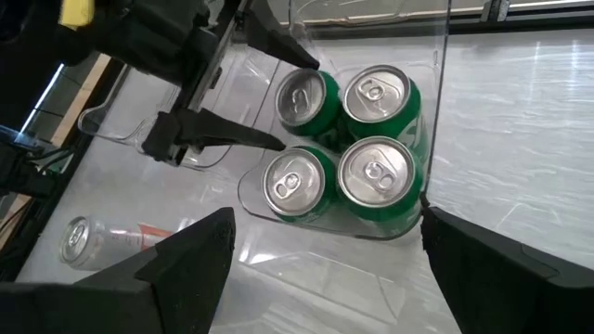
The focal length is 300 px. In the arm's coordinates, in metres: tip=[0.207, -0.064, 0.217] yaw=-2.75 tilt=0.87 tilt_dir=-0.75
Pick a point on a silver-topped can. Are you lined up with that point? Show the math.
Silver-topped can: pixel (382, 94)
Where the gripper would land, going straight down: (418, 271)
Offset right in the image ≈ 0.007 m, ignoring height (the point only appears left of the landing spot because of the viewpoint)
Offset up in the image ≈ 0.122 m
Image right, in the arm's axes = (cos(yaw), sin(yaw)) = (cos(-2.75), sin(-2.75)) = (-0.924, -0.382)
Image up, in the arm's axes = (-sin(yaw), cos(yaw)) = (0.382, -0.924)
Move = offset right × image right + offset up × image up = 0.007 × (-0.924, -0.382) + 0.122 × (0.382, -0.924) = (0.040, -0.115) m
New position = tip + move = (0.207, -0.064) + (0.040, -0.115) = (0.247, -0.179) m
Length of the move = √(0.040² + (-0.115)²) = 0.122 m
Lined up (within 0.02 m)? 0.122 ≥ 0.02, so no
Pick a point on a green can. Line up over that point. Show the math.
Green can: pixel (291, 204)
Where the gripper would land, going straight down: (418, 271)
Offset right in the image ≈ -0.045 m
Offset up in the image ≈ 0.025 m
Image right, in the arm's axes = (cos(yaw), sin(yaw)) = (cos(-2.75), sin(-2.75)) = (-0.924, -0.382)
Image up, in the arm's axes = (-sin(yaw), cos(yaw)) = (0.382, -0.924)
Move = offset right × image right + offset up × image up = -0.045 × (-0.924, -0.382) + 0.025 × (0.382, -0.924) = (0.051, -0.006) m
New position = tip + move = (0.207, -0.064) + (0.051, -0.006) = (0.258, -0.070) m
Length of the move = √(0.051² + (-0.006)²) = 0.051 m
Already lined up (within 0.02 m)? 0.051 ≥ 0.02, so no
